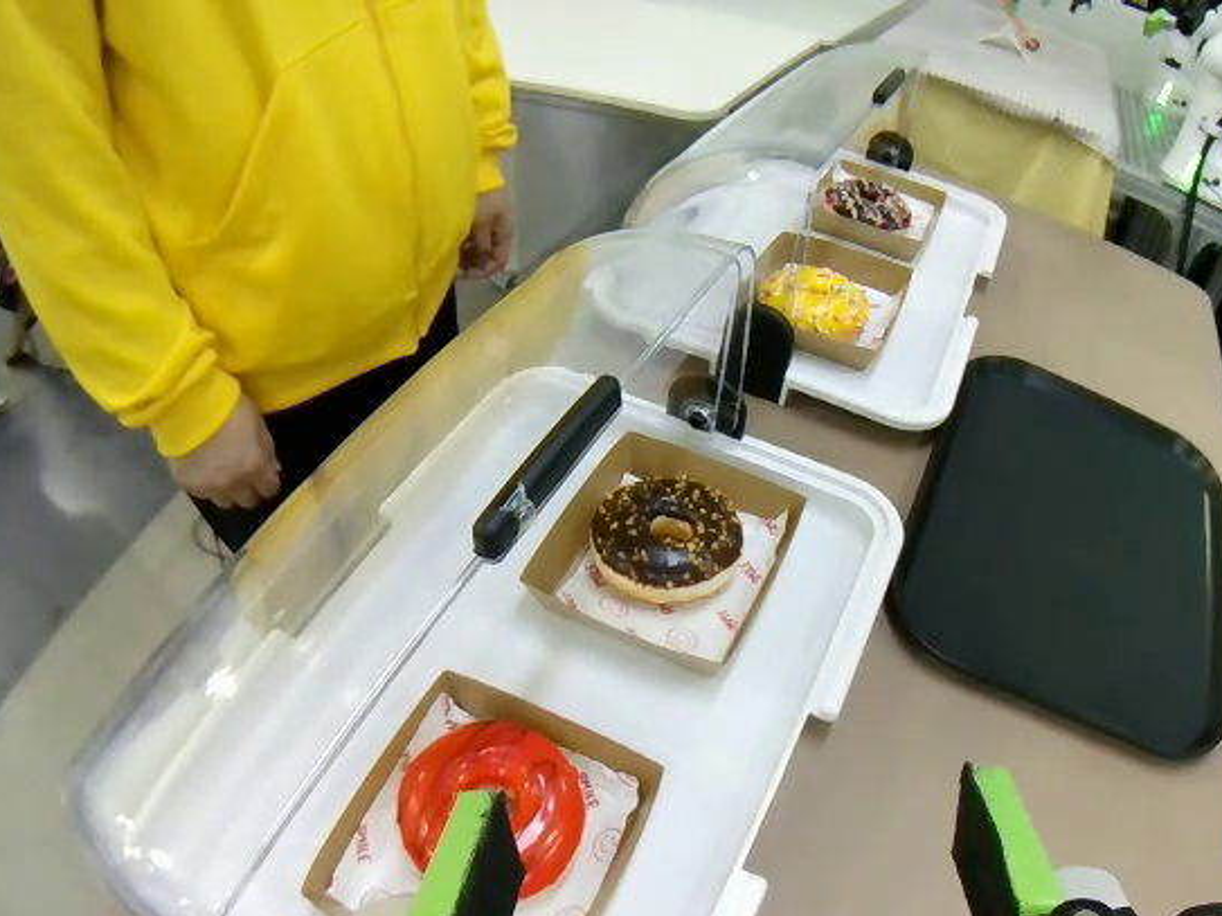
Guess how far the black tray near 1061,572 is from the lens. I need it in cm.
Roughly 54.0cm.
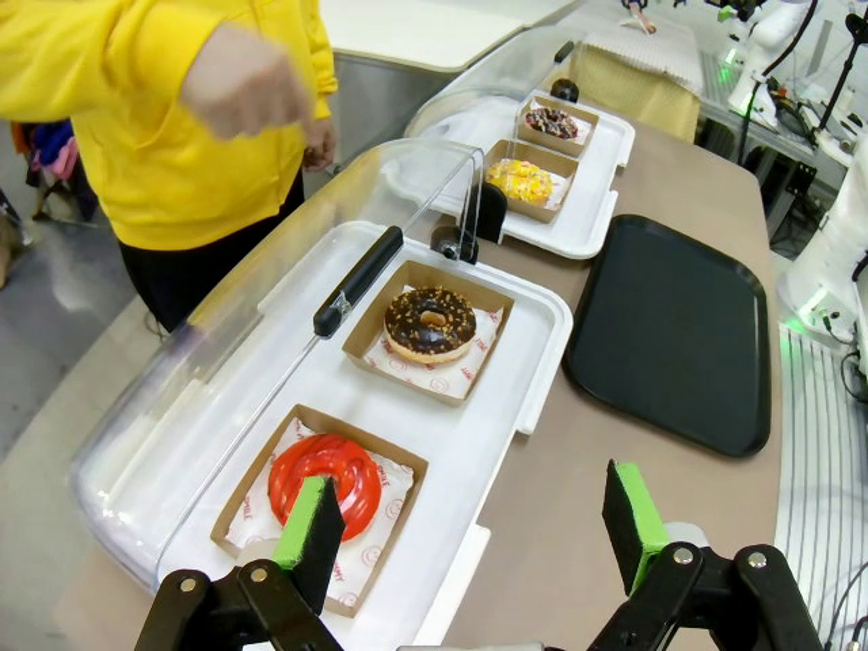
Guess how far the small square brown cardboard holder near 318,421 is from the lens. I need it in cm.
Roughly 41.6cm.
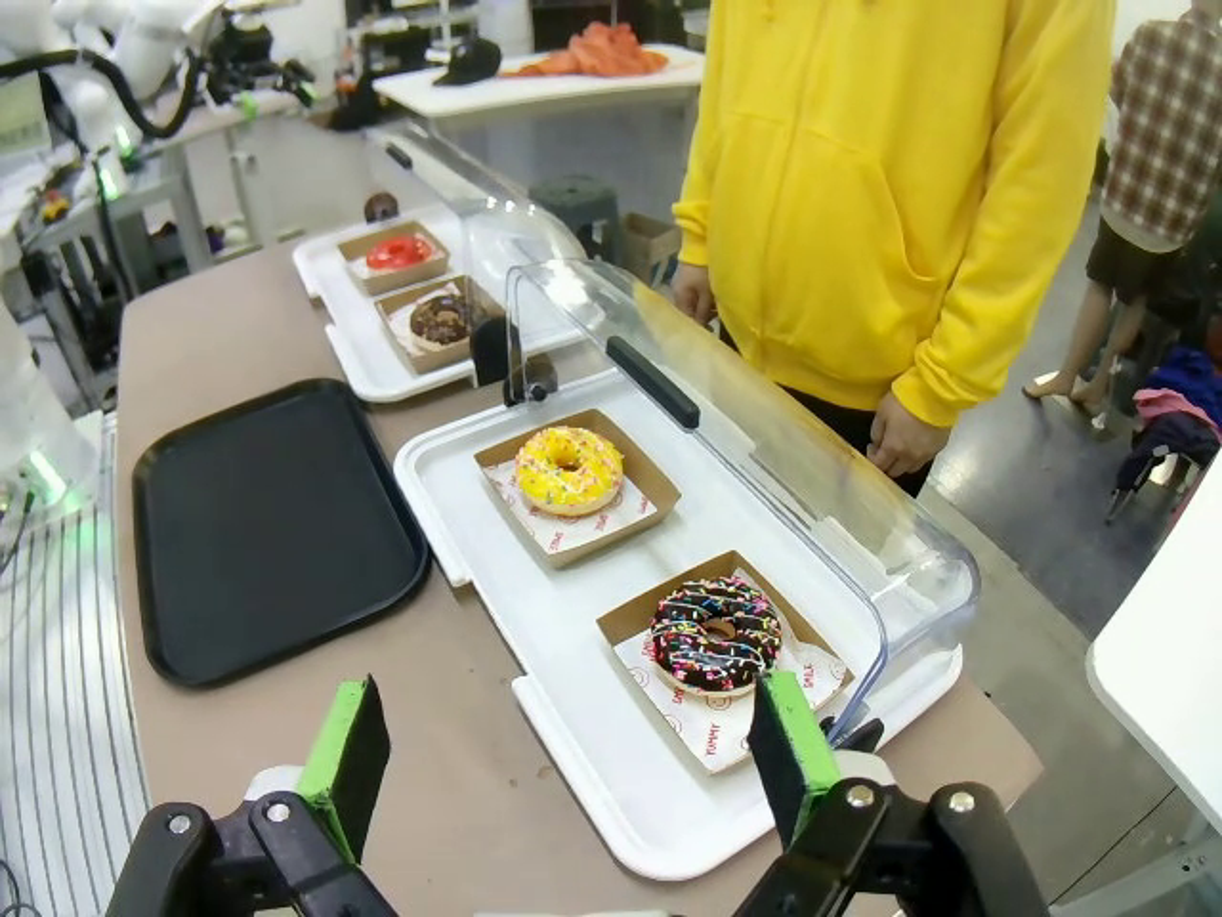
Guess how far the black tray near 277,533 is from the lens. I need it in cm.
Roughly 57.8cm.
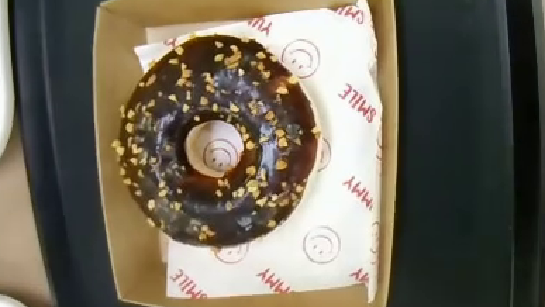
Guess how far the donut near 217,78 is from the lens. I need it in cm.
Roughly 20.5cm.
